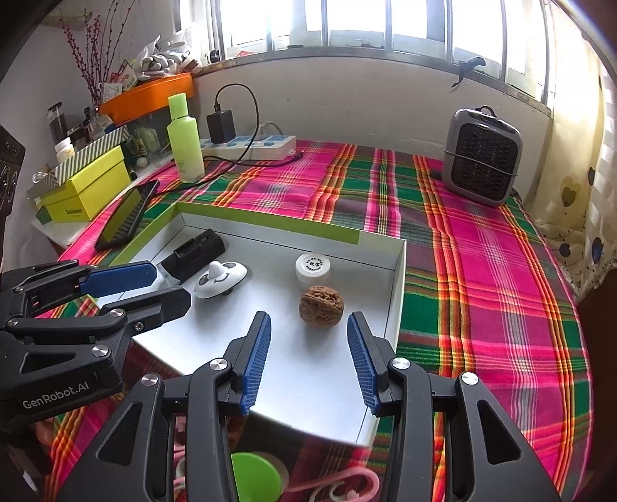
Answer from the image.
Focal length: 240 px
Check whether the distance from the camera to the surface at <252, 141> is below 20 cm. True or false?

false

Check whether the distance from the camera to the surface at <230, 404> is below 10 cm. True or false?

true

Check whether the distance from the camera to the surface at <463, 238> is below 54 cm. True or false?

true

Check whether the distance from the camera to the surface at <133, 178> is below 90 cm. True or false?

true

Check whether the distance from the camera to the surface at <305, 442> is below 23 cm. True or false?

true

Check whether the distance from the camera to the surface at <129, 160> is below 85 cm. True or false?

true

